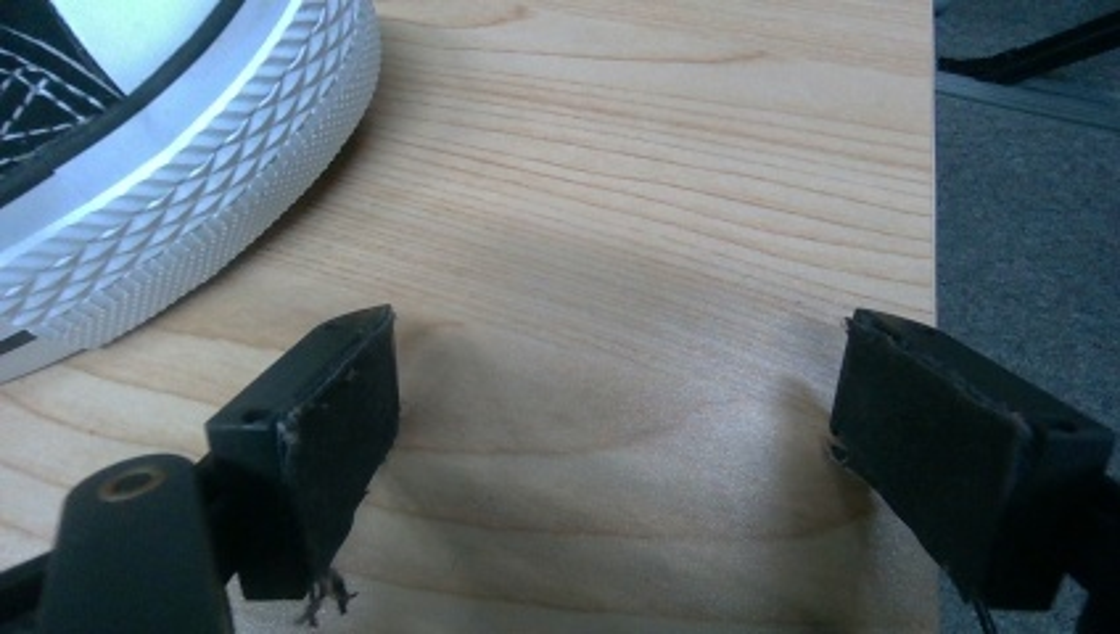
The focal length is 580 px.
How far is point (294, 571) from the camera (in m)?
0.065
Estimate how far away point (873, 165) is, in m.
0.133
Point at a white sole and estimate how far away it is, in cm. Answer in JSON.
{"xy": [133, 241], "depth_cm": 9.7}
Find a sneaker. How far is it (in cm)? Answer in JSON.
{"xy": [183, 104], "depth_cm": 9.2}
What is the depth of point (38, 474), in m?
0.100
